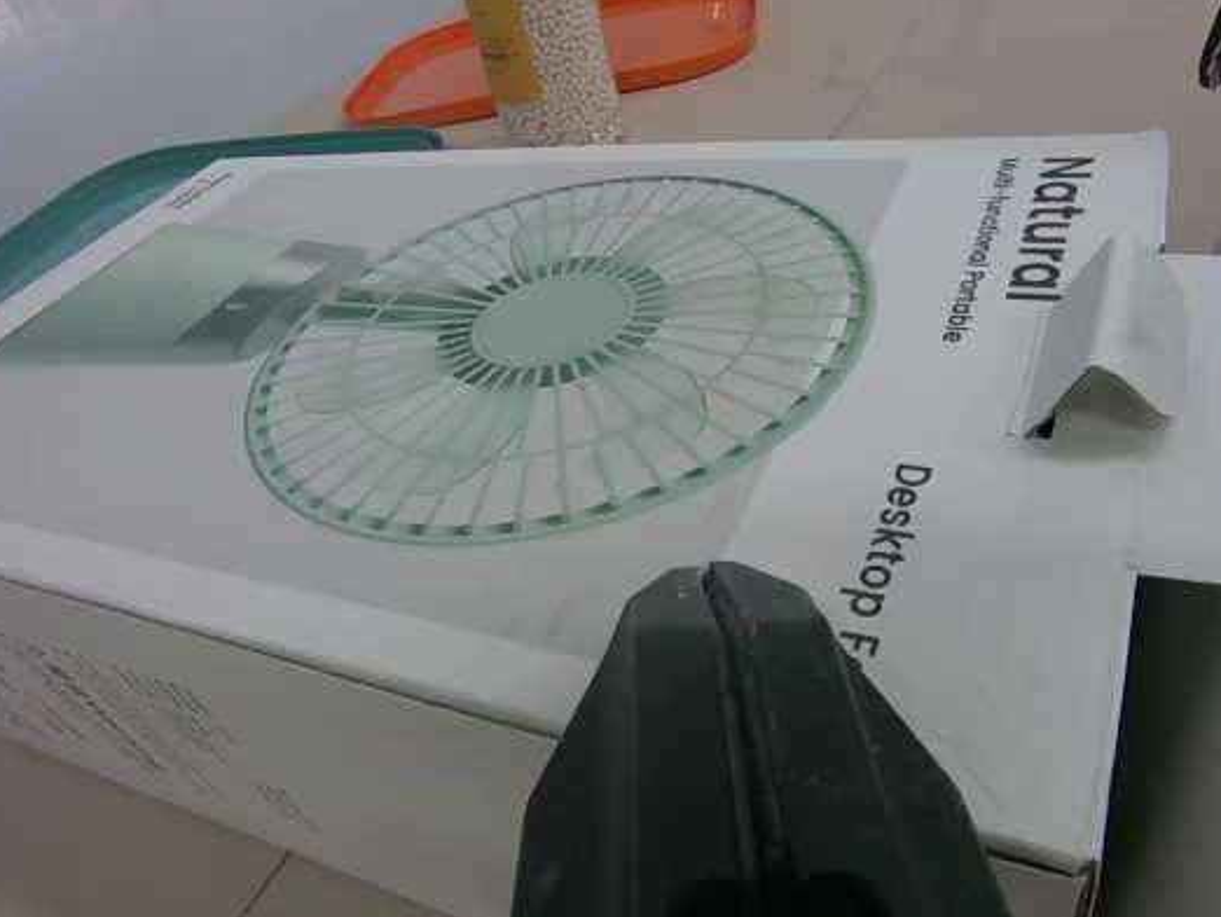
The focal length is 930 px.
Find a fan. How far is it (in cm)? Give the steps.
Location: (569, 356)
Edges: (250, 445), (868, 276)
Span in pixels = √((868 - 250)² + (445 - 276)²) = 641 px
Actual span ≈ 10.9 cm
Distance = focal length · actual span / span in pixels = 930 · 10.9 / 641 = 15.8 cm
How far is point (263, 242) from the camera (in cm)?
21.4
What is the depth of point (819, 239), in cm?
16.8
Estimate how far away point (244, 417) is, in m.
0.16
